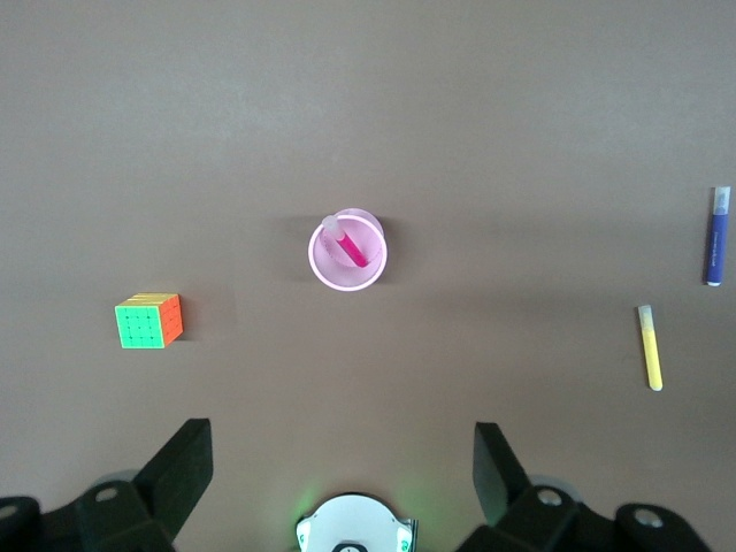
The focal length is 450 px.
(1) camera-to-point at (510, 464) minus camera-to-point at (628, 526)?
A. 3 centimetres
B. 9 centimetres
C. 5 centimetres
Solution: A.
(2) Straight-line distance, the point at (109, 336) to the point at (628, 526)?
A. 131 centimetres
B. 39 centimetres
C. 72 centimetres
Solution: C.
(3) Need depth of the point at (20, 522) from the camera.
A. 6 centimetres
B. 4 centimetres
C. 9 centimetres
Solution: C.
